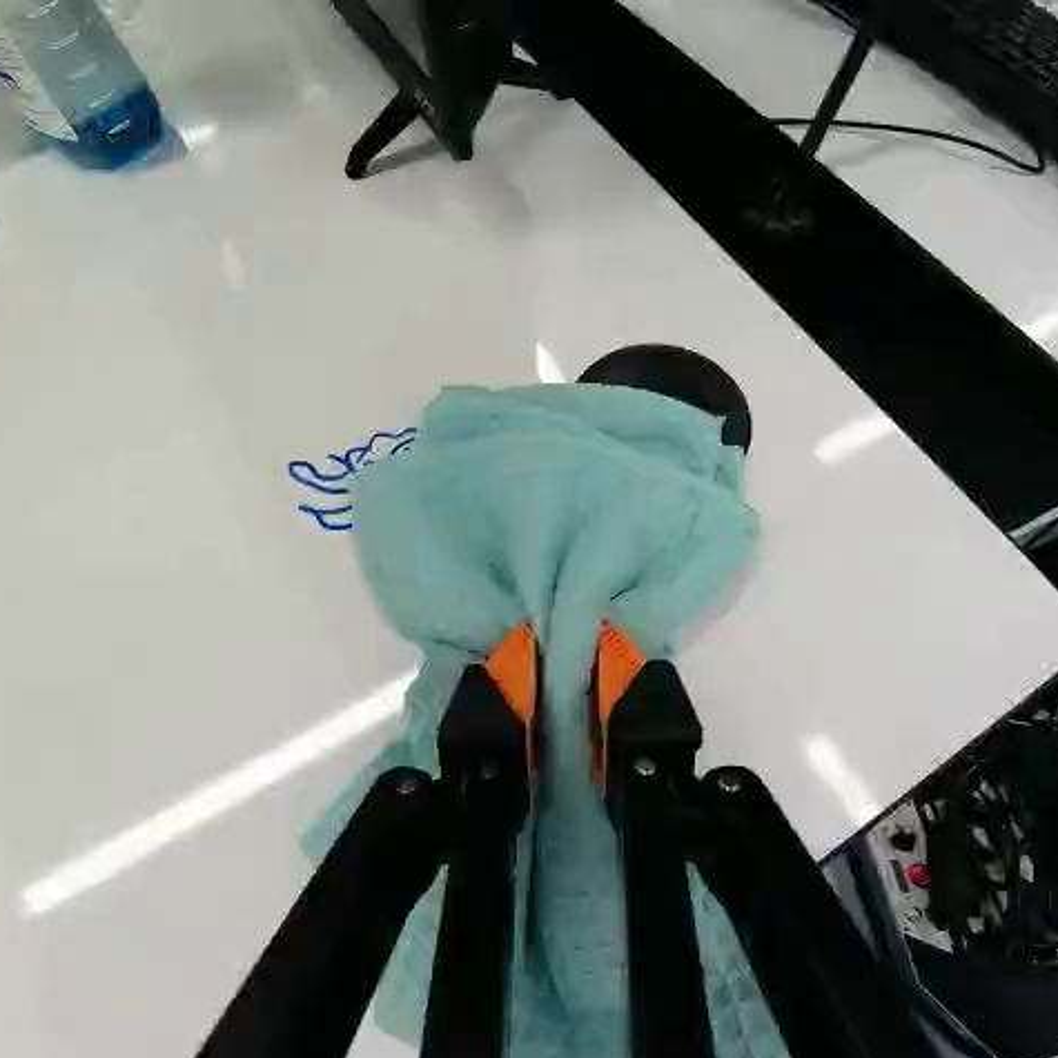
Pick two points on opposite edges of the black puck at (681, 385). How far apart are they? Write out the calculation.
Actual size ≈ 7.8 cm
Edge pixels: (608, 354), (752, 415)
Apparent size = √((752 - 608)² + (415 - 354)²) = 156 px
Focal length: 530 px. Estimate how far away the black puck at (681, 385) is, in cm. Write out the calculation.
Depth = focal length × actual size / apparent size = 530 × 7.8 / 156 = 26.5 cm
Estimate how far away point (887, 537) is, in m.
0.238
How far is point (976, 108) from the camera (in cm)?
33.2
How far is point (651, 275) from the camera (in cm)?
29.3
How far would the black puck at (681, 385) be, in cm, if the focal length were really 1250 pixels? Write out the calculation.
Depth = focal length × actual size / apparent size = 1250 × 7.8 / 156 = 62.5 cm
